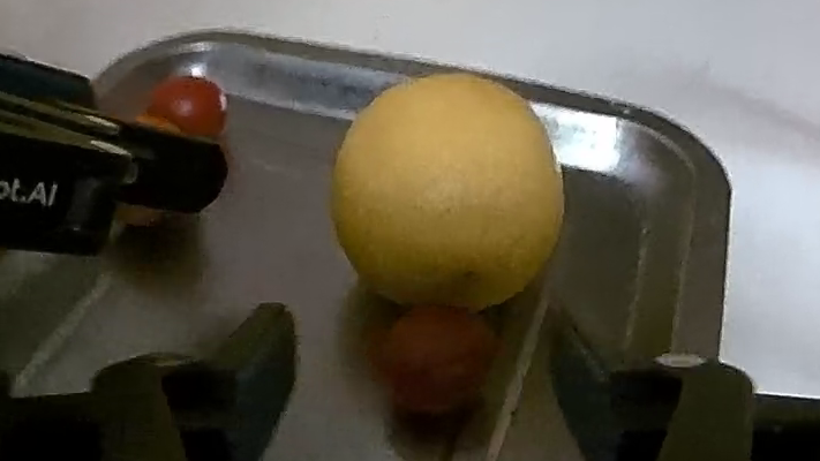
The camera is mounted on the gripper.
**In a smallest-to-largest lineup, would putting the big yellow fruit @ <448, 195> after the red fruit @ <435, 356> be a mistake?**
no

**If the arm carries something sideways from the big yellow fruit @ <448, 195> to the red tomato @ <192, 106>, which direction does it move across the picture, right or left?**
left

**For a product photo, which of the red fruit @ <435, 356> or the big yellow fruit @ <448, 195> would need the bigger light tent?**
the big yellow fruit

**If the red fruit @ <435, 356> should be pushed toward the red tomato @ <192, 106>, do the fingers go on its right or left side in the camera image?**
right

